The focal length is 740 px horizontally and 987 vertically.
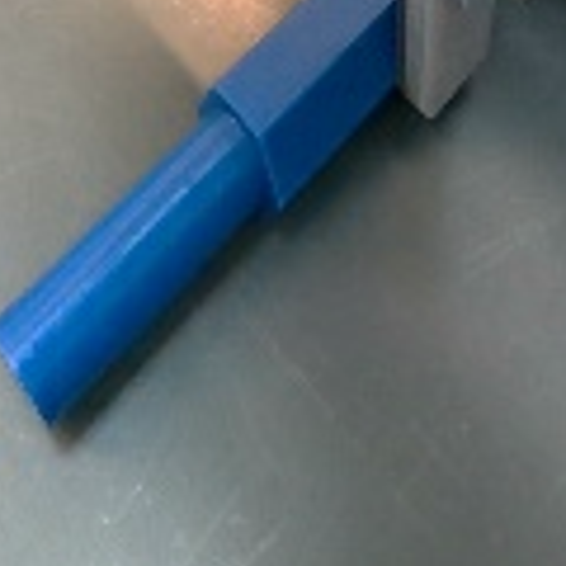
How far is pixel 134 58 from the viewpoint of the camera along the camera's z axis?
0.151 m

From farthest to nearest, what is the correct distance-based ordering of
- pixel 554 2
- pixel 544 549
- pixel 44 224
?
pixel 554 2 > pixel 44 224 > pixel 544 549

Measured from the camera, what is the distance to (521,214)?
13.8 centimetres

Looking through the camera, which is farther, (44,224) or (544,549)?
(44,224)

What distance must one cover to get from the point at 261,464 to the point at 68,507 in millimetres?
30

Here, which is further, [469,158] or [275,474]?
[469,158]

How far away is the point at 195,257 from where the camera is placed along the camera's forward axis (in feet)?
0.417

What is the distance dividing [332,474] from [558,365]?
0.139 ft

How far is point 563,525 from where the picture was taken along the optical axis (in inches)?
4.61

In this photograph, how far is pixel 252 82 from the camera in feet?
0.421

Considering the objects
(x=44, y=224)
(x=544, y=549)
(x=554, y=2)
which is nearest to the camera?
(x=544, y=549)

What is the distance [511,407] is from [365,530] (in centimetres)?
3.0

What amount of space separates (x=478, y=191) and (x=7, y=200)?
88 millimetres

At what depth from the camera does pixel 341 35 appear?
0.430ft

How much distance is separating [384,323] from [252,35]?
56 mm

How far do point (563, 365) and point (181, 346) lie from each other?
6.6 cm

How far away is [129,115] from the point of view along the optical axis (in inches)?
5.75

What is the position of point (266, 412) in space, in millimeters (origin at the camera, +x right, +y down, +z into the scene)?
(-2, 16, 124)

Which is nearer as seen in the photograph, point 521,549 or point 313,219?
point 521,549

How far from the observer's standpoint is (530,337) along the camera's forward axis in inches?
5.06

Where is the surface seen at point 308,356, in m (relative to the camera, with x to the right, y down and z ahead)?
(0.005, 0.009, 0.128)

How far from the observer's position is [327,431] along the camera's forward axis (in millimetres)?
123

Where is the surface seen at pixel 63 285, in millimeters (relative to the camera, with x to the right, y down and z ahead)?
(-34, 0, 119)
